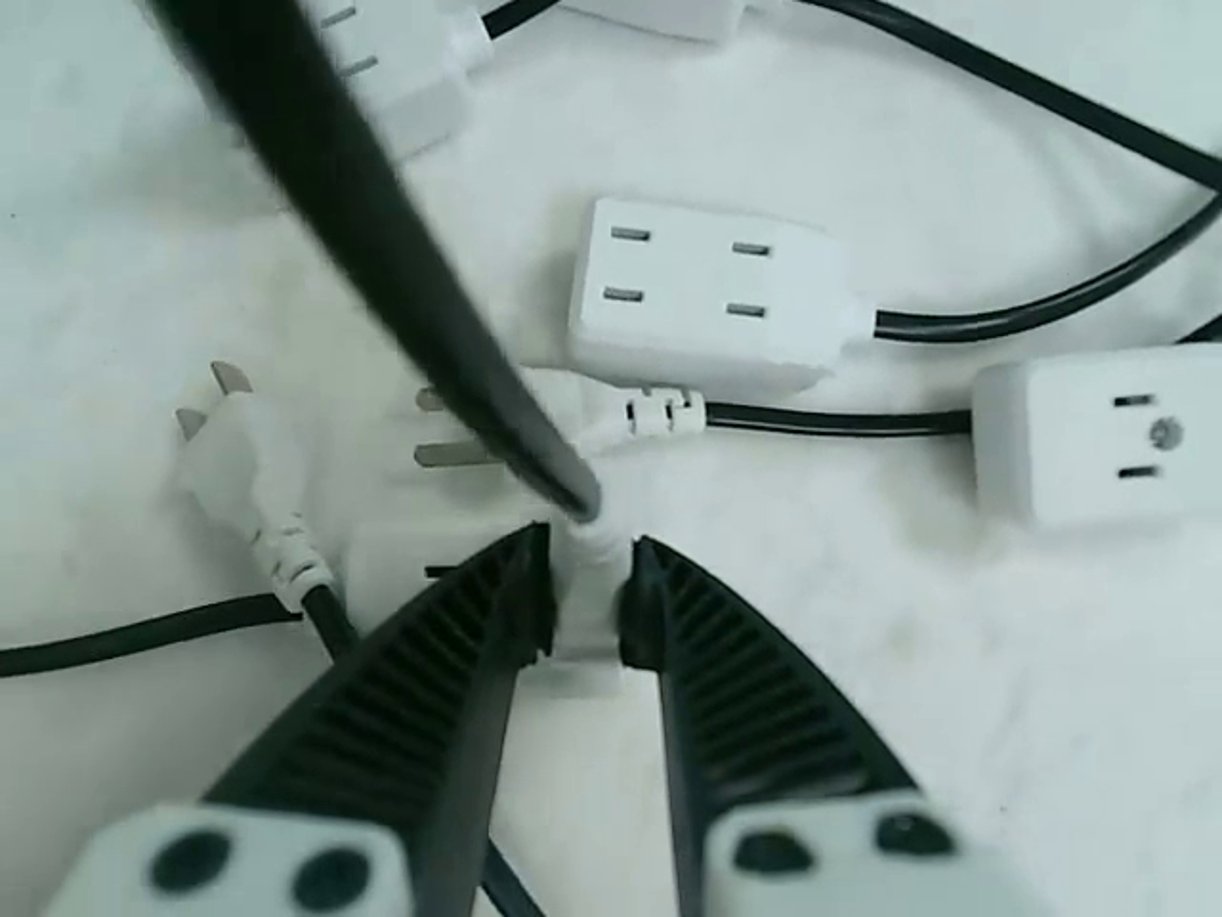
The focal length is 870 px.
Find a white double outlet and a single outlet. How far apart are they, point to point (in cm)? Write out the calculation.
White double outlet: pixel (707, 297), depth: about 16.1 cm
Single outlet: pixel (1098, 442), depth: about 15.4 cm
Offset across the image: about 7.3 cm
Depth offset = 16.1 - 15.4 = 0.7 cm
Straight-line distance = sqrt(offset across the image^2 + depth offset^2) = sqrt(7.3^2 + 0.7^2) = 7.3 cm
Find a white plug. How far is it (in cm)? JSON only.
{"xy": [579, 608], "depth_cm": 13.2}
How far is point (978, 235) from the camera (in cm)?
17.4
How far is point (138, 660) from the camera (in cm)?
16.4
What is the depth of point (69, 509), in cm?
16.9
